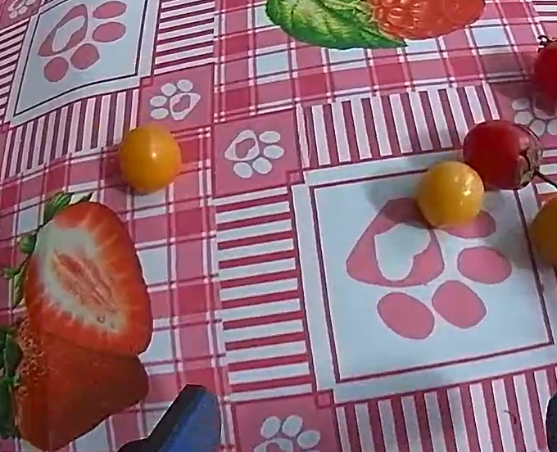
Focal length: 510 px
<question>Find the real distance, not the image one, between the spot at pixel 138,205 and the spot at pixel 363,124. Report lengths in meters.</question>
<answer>I get 0.081 m.</answer>
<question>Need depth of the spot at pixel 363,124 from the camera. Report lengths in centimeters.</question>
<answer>I'd estimate 16.5 cm.</answer>
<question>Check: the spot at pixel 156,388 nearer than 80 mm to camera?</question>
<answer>No.</answer>
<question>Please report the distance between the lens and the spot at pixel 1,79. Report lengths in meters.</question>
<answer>0.212 m.</answer>
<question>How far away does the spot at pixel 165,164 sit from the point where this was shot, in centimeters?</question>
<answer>Roughly 16.0 cm from the viewpoint.</answer>
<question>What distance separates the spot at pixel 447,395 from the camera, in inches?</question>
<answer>Its depth is about 5.1 in.</answer>
